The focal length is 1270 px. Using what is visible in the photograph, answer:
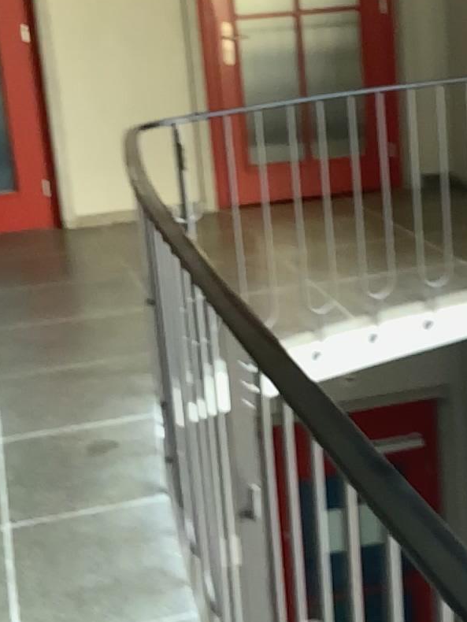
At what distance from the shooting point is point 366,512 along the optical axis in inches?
51.8

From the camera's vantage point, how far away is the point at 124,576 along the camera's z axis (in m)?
3.10

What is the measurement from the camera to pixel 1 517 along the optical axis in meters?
3.51

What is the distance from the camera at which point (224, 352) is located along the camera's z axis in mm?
2057

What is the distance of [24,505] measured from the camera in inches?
141

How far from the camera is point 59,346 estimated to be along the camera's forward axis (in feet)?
16.5

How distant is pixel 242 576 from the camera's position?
2.15 meters

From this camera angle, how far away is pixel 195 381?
2250mm
